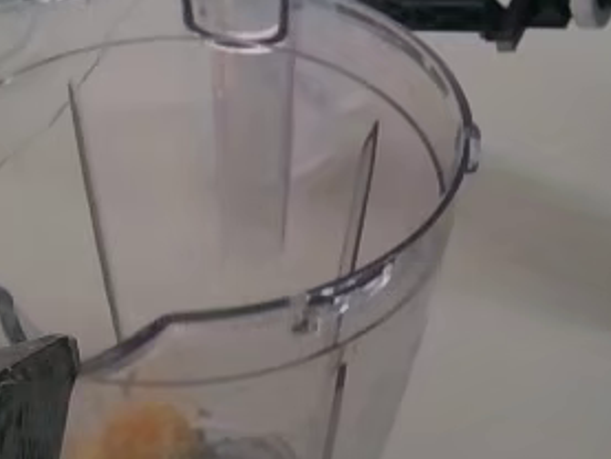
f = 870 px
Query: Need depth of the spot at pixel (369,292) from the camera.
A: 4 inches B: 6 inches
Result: B
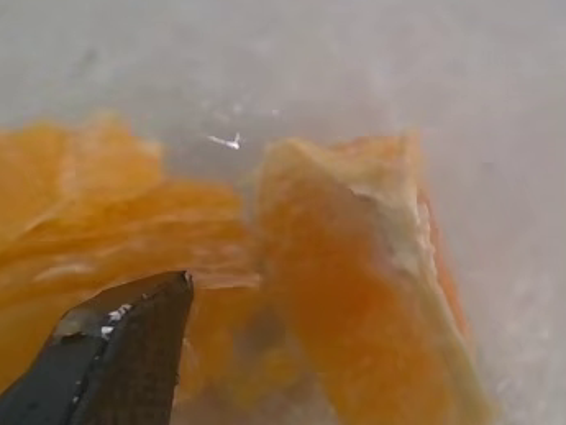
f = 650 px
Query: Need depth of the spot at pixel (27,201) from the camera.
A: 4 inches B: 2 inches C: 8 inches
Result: A
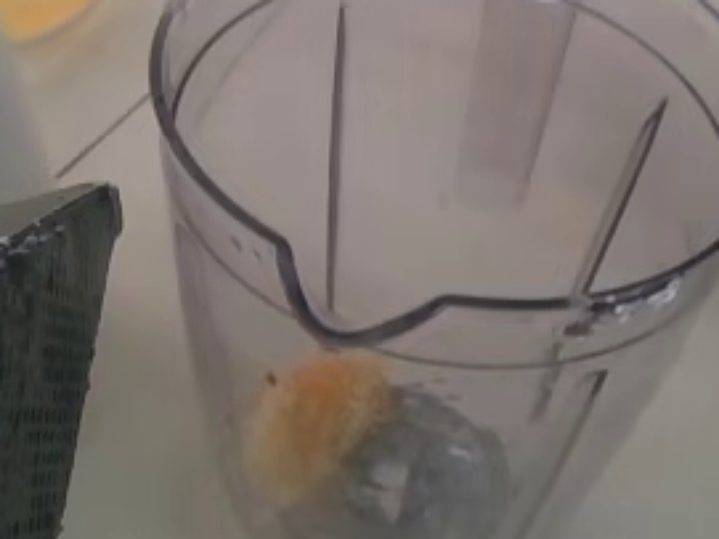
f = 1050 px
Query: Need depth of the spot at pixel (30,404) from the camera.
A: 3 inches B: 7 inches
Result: A
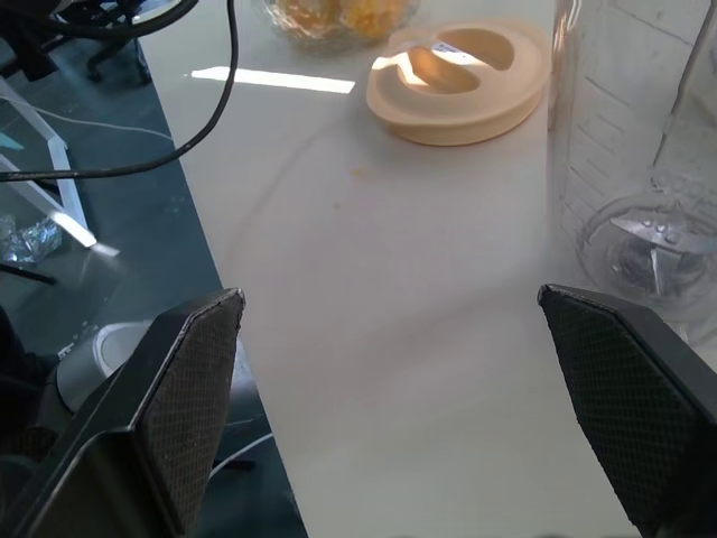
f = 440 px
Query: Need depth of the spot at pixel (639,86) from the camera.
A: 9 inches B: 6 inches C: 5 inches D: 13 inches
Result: C
